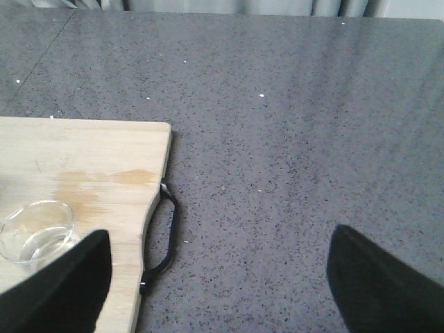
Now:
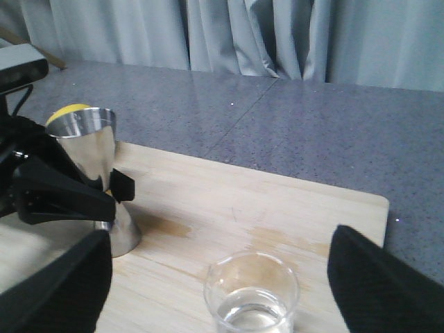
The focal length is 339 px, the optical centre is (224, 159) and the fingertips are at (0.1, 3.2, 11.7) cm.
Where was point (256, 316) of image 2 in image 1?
[57, 244]
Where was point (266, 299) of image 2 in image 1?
[64, 231]
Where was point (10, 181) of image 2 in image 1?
out of view
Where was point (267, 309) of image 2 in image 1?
[67, 237]
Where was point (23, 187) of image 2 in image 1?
out of view
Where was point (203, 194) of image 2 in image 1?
[4, 154]
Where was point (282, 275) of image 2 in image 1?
[67, 212]
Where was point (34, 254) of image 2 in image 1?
out of view
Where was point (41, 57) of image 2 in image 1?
out of view
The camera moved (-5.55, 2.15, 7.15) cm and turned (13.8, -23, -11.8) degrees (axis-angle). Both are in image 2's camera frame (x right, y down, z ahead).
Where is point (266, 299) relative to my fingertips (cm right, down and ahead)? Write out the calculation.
Match in image 1: (64, 231)
Lens distortion: small
With the camera's turn undone = (64, 231) rotated by (-13.8, 23, 11.8) degrees = (186, 289)
Shift in x = 186 - 266 = -80 px
Pixels from centre = 186 - 224 = -38 px
Depth = (focal length * move right - pixels from centre * move ahead) / shift = (339 * (-5.55) - (-38) * 7.15) / (-80) = (-1881.45 - (-271.7)) / (-80) = -1609.75 / (-80) = 20.1 cm
Right of the camera = (x - centre x) * depth / focal length = (266 - 224) * 20.1 / 339 = 2.5 cm
Down from the camera = (y - centre y) * depth / focal length = (299 - 159) * 20.1 / 339 = 8.3 cm
Offset = (right, down, depth) - fingertips = (2.5, 8.3, 20.1) - (0.1, 3.2, 11.7) = (2.4, 5.1, 8.4) cm
If I closed now, would that point be between the fingertips? no
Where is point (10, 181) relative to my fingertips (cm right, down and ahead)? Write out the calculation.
Match in image 1: out of view, so can't triangulate
Depth: about 24.4 cm
Right of the camera = (x - centre x) * depth / focal length = (10 - 224) * 24.4 / 339 = -15.4 cm
Down from the camera = (y - centre y) * depth / focal length = (181 - 159) * 24.4 / 339 = 1.6 cm
Offset = (right, down, depth) - fingertips = (-15.4, 1.6, 24.4) - (0.1, 3.2, 11.7) = (-15.5, -1.6, 12.7) cm
If I closed now, would that point be between the fingertips? no
